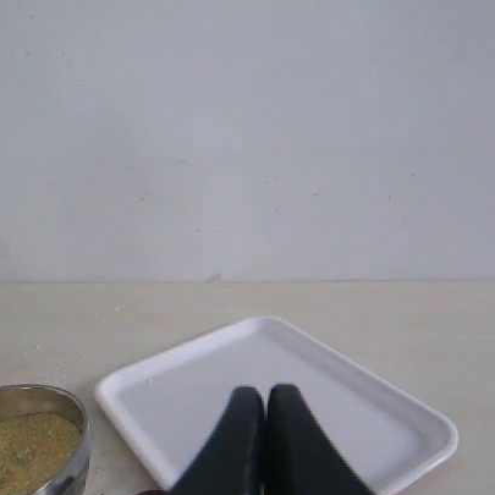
Horizontal alignment with the tray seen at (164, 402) requires moving which way, left or right?
Left

What's the distance from my viewpoint to the tray? Roughly is fine. Don't use digits.
Fifty-one centimetres

